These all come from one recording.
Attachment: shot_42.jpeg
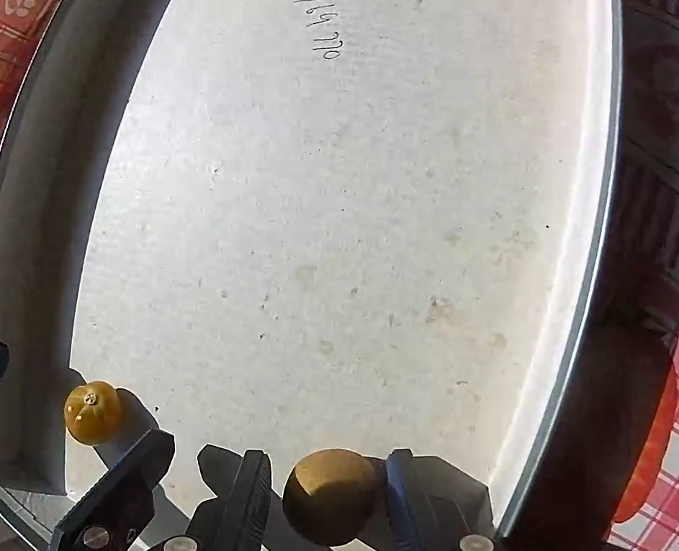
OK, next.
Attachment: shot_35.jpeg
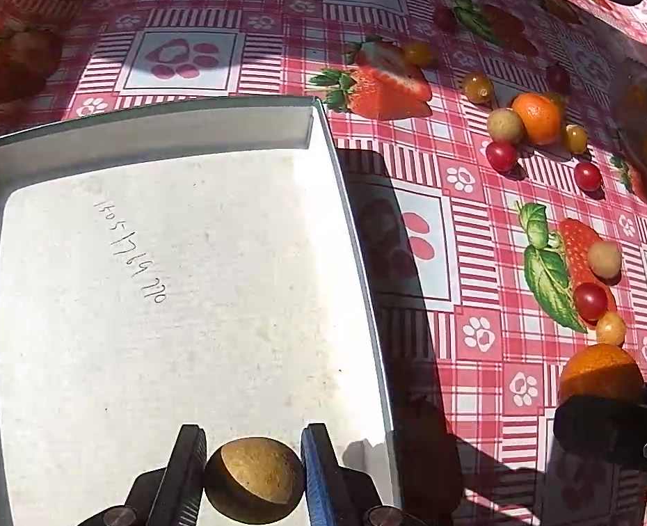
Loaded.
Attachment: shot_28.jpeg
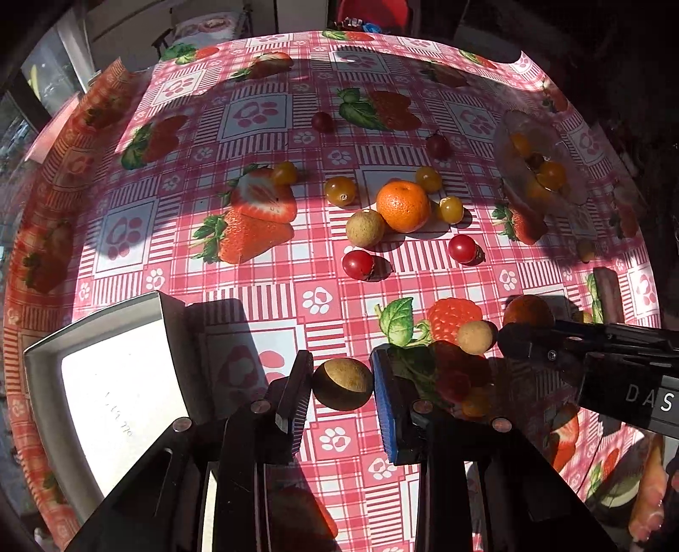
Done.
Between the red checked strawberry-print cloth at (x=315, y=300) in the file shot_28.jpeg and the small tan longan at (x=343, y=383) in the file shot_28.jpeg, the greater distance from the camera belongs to the red checked strawberry-print cloth.
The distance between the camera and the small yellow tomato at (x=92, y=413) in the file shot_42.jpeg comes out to 133 mm.
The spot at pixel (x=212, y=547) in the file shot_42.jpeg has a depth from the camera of 69 mm.
